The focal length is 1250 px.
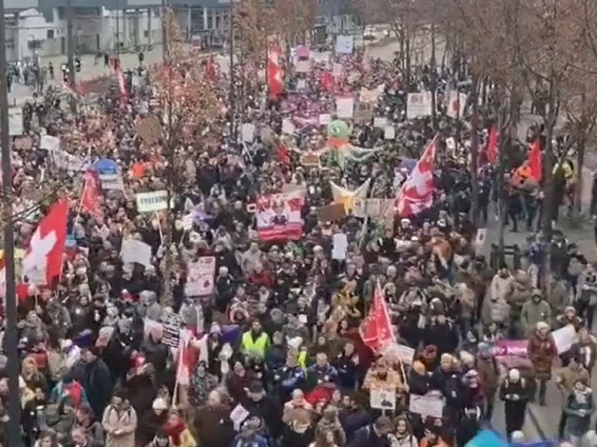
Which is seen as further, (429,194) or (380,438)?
(429,194)

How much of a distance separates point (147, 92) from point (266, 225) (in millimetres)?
25193

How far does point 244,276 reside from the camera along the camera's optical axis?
20.6 m

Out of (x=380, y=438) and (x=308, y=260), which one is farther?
(x=308, y=260)

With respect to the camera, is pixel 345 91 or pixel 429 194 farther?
pixel 345 91

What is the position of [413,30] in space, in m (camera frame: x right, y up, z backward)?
(6.23, 10.51, -68.47)

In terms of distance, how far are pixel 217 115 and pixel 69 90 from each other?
16.2 m

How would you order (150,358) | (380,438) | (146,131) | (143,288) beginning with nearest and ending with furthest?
(380,438), (150,358), (143,288), (146,131)

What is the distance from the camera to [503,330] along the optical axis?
739 inches

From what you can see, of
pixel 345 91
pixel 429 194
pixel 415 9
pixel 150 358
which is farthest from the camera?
pixel 415 9

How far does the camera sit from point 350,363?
16.1m

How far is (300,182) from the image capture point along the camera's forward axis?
2994 cm

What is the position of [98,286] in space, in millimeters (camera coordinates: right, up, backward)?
(-3120, -988, -19361)

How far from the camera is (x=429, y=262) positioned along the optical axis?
20.9 metres

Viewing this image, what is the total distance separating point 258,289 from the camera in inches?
744

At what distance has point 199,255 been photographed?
20382 mm

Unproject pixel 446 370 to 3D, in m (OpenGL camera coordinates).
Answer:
(1.72, -1.72, -14.71)

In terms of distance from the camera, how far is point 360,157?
3411cm

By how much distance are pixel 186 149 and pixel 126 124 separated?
1135cm

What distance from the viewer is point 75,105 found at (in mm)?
47581

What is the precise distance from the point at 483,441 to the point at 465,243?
34.3 ft

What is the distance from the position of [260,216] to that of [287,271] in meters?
2.67

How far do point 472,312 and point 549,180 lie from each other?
19.0 ft
